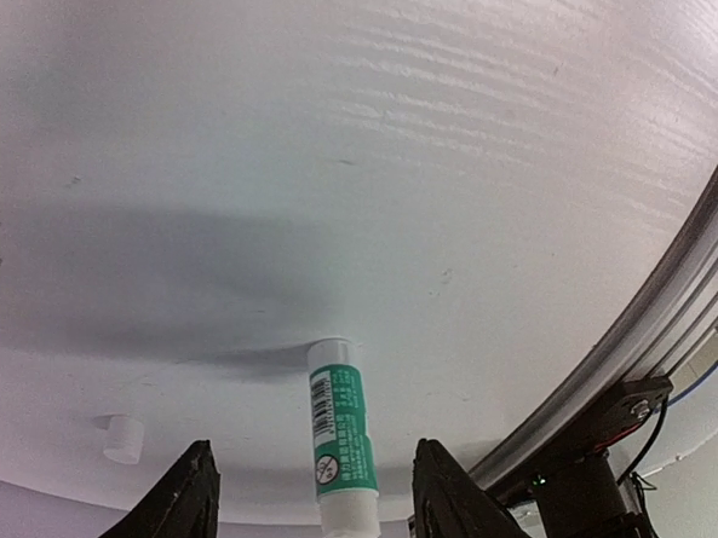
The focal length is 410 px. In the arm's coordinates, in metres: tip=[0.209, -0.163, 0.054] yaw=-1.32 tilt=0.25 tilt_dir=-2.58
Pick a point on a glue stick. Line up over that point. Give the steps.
Glue stick: at (345, 476)
Spot straight below the gripper: (305, 299)
Offset right in the image ≈ 0.009 m
Offset up in the image ≈ -0.023 m
Image right, in the arm's axes = (cos(yaw), sin(yaw)) = (cos(-1.32), sin(-1.32)) = (0.248, -0.969)
Image up, in the arm's axes = (-sin(yaw), cos(yaw)) = (0.969, 0.248)
Move = offset right × image right + offset up × image up = 0.009 × (0.248, -0.969) + (-0.023) × (0.969, 0.248) = (-0.020, -0.014) m
Goal = tip + move = (0.209, -0.163) + (-0.020, -0.014) = (0.189, -0.177) m
Distance to move = √((-0.020)² + (-0.014)²) = 0.024 m
Lined up to begin with (within 0.02 m)? 0.024 ≥ 0.02, so no
